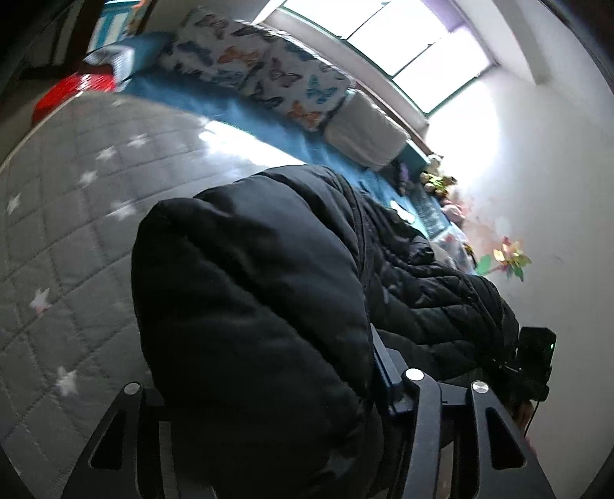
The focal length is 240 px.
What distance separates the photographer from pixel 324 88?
1456mm

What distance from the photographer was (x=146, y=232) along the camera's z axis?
72 mm

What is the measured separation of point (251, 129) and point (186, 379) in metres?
1.444

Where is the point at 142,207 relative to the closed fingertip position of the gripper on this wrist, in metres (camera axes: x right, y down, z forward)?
(-0.210, -0.111, 0.118)

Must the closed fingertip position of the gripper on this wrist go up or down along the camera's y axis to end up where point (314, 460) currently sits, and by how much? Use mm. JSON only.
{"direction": "down", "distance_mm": 28}

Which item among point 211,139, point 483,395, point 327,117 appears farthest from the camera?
point 327,117

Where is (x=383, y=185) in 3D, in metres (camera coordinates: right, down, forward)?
(0.682, -0.730, 1.977)

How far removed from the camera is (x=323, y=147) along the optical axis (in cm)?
162.3

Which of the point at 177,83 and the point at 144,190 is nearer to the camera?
the point at 144,190

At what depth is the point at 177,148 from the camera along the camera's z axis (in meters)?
0.316

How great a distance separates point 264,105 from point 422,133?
7.928ft

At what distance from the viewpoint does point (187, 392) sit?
0.060 metres

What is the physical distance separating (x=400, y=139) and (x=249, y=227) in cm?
232.3

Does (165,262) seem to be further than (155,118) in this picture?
No

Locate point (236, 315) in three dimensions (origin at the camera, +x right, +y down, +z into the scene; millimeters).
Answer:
(-22, 15, 70)

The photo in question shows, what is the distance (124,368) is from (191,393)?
0.191 meters

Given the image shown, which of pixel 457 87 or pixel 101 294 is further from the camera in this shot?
pixel 457 87

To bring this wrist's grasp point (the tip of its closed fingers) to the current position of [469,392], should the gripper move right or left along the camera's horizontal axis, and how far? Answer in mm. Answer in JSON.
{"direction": "right", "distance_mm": 62}

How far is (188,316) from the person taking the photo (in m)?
0.066

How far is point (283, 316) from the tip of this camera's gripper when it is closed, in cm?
5.6

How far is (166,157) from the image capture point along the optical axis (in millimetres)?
297

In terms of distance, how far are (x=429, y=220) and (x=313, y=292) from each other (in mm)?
2345

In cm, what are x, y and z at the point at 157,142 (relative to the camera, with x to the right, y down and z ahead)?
(-24.4, -20.3, 29.5)

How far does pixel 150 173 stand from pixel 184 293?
12.24 inches

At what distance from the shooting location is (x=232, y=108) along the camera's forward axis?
1.193 m

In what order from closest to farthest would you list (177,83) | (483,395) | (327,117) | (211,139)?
(483,395)
(211,139)
(177,83)
(327,117)

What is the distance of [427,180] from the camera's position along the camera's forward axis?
7.421ft
